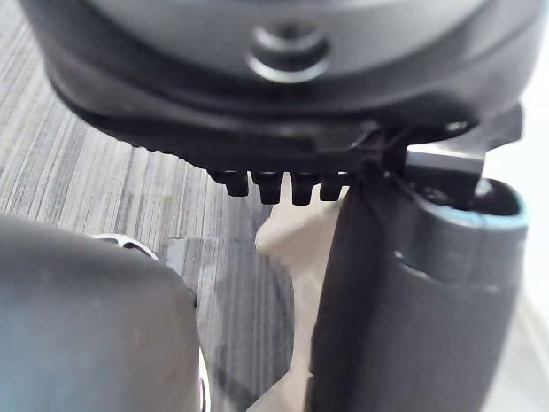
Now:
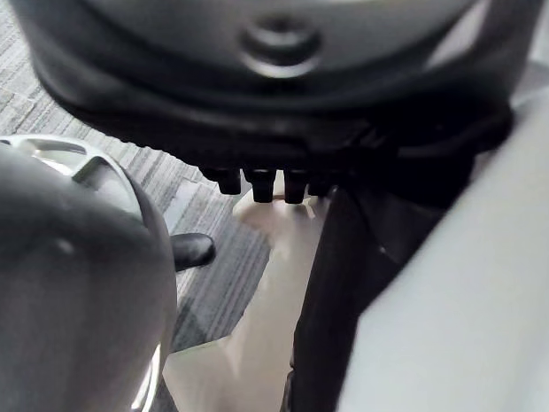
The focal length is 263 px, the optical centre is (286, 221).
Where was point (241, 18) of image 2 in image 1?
moved
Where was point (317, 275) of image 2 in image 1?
on the gripper
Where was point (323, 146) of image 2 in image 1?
on the gripper
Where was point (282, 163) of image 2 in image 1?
on the gripper
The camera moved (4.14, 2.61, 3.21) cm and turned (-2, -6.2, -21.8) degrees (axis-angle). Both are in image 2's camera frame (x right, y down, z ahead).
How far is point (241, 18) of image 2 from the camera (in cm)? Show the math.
Same point in image 1: it moved, so can't triangulate
Depth by eye ~ 4.2 cm
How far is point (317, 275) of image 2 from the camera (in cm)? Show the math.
Same point in image 1: it moves with the camera, so can't triangulate
Depth by eye ~ 6.5 cm
